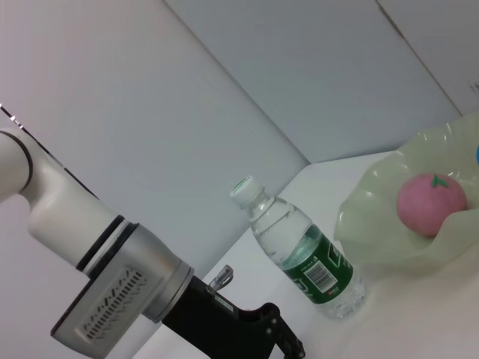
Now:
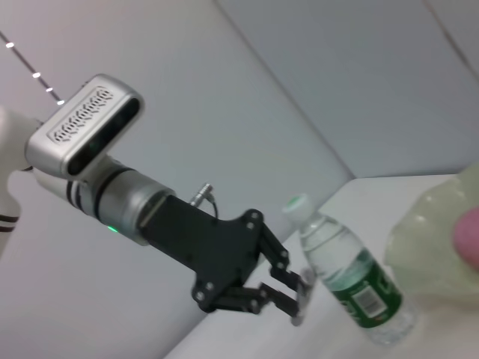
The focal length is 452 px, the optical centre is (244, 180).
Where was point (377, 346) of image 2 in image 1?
[332, 320]
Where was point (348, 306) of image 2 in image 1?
[301, 283]
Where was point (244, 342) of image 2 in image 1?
hidden
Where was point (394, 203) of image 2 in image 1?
[345, 183]
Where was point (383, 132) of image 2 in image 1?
[330, 114]
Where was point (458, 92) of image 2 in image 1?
[395, 67]
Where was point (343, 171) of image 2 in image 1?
[299, 159]
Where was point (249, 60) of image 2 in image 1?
[194, 50]
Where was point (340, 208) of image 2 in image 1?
[295, 192]
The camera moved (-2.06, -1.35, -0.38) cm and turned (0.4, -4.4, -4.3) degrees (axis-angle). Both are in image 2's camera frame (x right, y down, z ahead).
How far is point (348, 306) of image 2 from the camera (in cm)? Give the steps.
Same point in image 1: (301, 283)
Lens distortion: small
With the camera's turn undone = (301, 283) rotated by (-0.4, 4.4, 4.3) degrees = (329, 293)
Shift in x = 329 - 348 = -19 px
Pixels from centre = 329 - 244 = 85 px
Depth = (focal length * move right - pixels from centre * move ahead) / shift = (452 * (-2.06) - 85 * (-0.38)) / (-19) = (-931.12 - (-32.3)) / (-19) = -898.82 / (-19) = 47.3 cm
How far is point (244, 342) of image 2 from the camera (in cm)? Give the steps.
Same point in image 1: hidden, so can't triangulate
Estimated depth ≈ 69.2 cm
